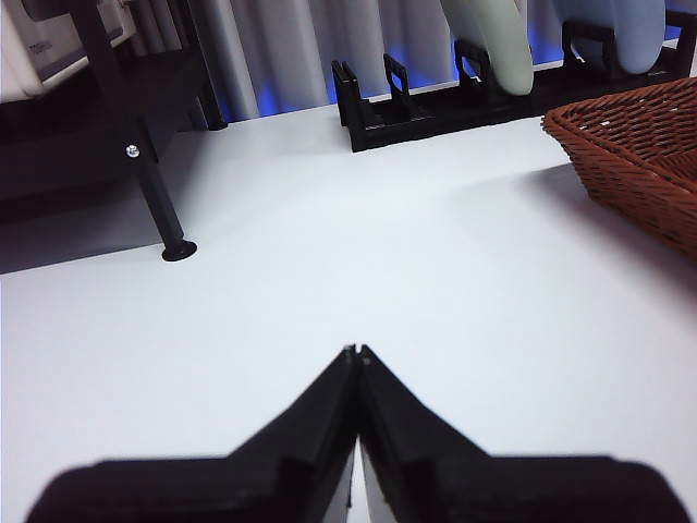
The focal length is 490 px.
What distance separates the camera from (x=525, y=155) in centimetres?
48.9

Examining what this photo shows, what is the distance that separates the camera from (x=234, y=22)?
0.675 m

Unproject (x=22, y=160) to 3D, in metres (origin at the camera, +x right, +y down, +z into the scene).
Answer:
(-0.232, -0.070, 0.344)

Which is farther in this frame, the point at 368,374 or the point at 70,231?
the point at 70,231

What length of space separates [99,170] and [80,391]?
15.9 cm

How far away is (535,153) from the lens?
488 mm

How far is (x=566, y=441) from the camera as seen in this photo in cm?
22.6

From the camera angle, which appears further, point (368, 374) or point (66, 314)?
point (66, 314)

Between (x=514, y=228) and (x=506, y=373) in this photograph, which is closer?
(x=506, y=373)

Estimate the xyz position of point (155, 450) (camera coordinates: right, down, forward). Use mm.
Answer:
(-103, 97, 255)

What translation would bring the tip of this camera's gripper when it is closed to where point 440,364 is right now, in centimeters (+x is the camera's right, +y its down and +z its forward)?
(4.7, 3.0, 14.2)

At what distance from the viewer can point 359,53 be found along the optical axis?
719 millimetres

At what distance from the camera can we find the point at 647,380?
24.6cm

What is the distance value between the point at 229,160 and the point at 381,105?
20.3 cm

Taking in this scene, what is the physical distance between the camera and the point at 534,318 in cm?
29.4

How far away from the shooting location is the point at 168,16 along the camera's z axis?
653 millimetres

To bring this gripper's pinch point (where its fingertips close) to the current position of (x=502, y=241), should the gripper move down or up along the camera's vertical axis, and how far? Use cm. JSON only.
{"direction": "up", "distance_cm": 4.2}

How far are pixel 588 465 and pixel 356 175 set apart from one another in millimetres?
465

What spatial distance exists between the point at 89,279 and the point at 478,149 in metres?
0.385

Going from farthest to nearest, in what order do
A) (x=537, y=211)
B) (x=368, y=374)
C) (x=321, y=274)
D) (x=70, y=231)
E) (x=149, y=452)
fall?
(x=70, y=231) > (x=537, y=211) > (x=321, y=274) > (x=149, y=452) > (x=368, y=374)

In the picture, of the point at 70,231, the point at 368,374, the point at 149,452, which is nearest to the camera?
the point at 368,374

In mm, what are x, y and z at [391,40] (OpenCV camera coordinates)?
(51, -323, 723)

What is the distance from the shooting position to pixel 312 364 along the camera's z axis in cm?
28.9

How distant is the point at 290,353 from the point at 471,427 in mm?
115

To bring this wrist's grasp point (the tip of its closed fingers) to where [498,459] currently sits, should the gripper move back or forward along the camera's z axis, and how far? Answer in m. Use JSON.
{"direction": "back", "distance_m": 0.076}

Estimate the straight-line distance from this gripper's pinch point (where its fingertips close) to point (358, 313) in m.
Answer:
0.188

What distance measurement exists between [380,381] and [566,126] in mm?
345
